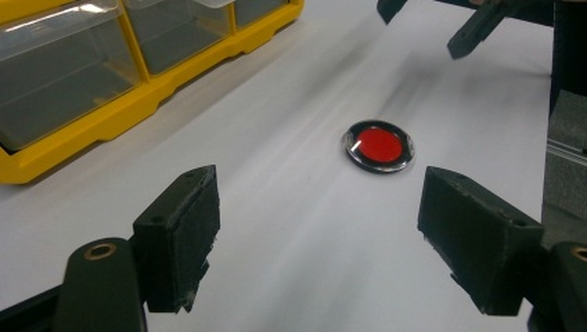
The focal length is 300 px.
sensor-to-point at (399,216) distance	9.3 inches
sensor-to-disc located at (378,147) distance	10.7 inches
sensor-to-point at (414,217) distance	9.3 inches
sensor-to-point at (301,310) distance	7.4 inches
sensor-to-point at (317,277) distance	8.0 inches
sensor-to-point at (537,260) distance	2.6 inches
the point at (302,266) depth from viewpoint	8.1 inches
depth reading for the point at (472,112)	12.7 inches
